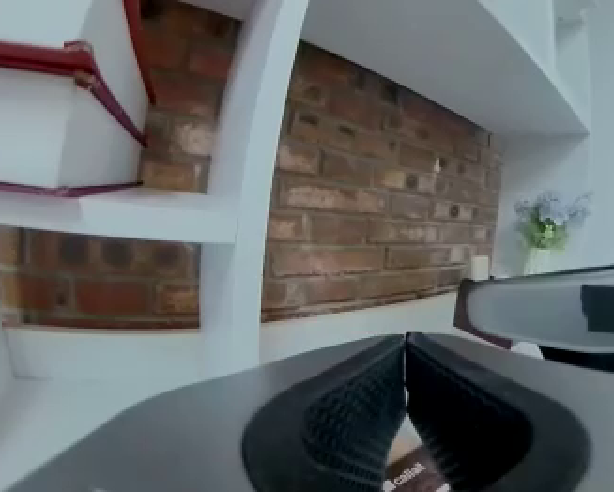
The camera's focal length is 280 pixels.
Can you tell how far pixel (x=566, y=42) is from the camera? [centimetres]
Approximately 39.1 centimetres

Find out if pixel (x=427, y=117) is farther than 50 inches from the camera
Nope

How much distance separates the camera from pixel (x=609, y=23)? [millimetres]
Approximately 295 millimetres

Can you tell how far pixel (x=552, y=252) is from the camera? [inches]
Approximately 19.2 inches

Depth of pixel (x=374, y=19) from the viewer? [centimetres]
Approximately 27.5 centimetres

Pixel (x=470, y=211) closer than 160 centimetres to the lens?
Yep

